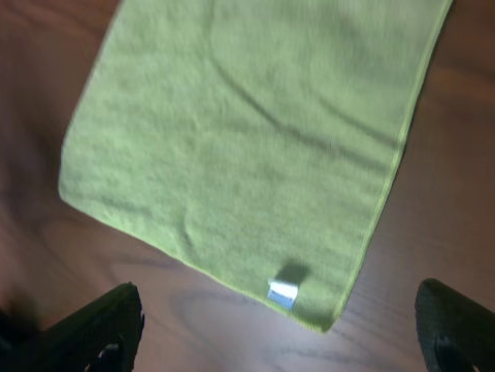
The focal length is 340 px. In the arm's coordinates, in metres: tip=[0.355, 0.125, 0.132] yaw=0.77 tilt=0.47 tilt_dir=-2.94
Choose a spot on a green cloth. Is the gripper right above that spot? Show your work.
Green cloth: pixel (235, 143)
Where the gripper would land: (356, 201)
Error right in the picture: about -0.091 m
Error up in the picture: about 0.035 m
Picture right, in the arm's axes = (cos(yaw), sin(yaw)) = (cos(0.77), sin(0.77)) = (0.718, 0.696)
Picture up, in the arm's axes = (-sin(yaw), cos(yaw)) = (-0.696, 0.718)
Move = error right * picture right + error up * picture up = -0.091 * (0.718, 0.696) + 0.035 * (-0.696, 0.718) = (-0.090, -0.038) m
New position = tip + move = (0.355, 0.125) + (-0.090, -0.038) = (0.265, 0.087) m
Length of the move = sqrt((-0.090)^2 + (-0.038)^2) = 0.098 m
Lined up (within 0.02 m)? 0.098 >= 0.02, so no
